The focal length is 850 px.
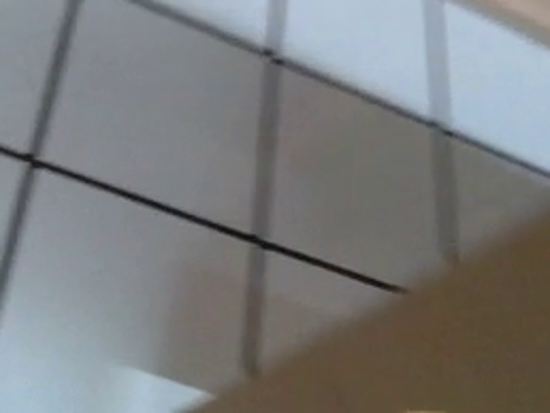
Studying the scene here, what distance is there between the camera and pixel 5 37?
327mm

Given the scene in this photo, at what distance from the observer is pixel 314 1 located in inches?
17.26

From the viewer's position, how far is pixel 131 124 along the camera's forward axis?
343 mm

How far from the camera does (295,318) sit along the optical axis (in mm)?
346

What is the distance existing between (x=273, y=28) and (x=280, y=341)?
0.522ft

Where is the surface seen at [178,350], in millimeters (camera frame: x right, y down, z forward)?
(-36, 53, 312)

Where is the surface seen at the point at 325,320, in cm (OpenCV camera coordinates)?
(1.9, 4.6, 35.5)

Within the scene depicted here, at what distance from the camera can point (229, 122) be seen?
37.2 centimetres

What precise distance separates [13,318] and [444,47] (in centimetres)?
29.6

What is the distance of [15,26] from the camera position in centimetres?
33.2

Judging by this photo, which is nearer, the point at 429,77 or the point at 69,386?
the point at 69,386

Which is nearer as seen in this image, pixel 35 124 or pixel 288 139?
pixel 35 124

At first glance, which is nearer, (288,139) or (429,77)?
(288,139)

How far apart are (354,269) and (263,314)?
0.055 metres

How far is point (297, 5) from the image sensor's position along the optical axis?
430 mm

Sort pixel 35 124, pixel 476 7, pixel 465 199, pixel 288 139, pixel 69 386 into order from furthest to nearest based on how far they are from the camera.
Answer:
pixel 476 7
pixel 465 199
pixel 288 139
pixel 35 124
pixel 69 386

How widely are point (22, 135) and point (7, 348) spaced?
84 millimetres

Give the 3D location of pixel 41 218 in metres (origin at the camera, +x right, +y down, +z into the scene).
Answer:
(-0.086, 0.004, 0.303)

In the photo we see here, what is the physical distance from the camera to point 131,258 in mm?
317

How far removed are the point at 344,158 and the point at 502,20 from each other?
18.3 centimetres

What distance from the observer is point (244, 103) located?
0.382m

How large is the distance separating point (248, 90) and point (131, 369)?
0.147 meters

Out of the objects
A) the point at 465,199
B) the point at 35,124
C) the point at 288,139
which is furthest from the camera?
the point at 465,199
